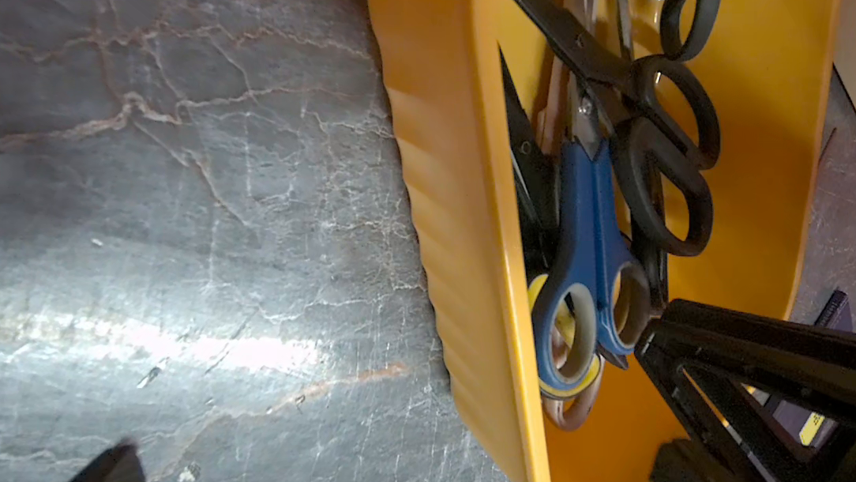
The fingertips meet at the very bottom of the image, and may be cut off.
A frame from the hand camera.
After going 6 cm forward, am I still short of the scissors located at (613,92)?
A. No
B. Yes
B.
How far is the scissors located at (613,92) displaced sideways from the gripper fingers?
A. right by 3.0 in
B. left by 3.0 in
A.
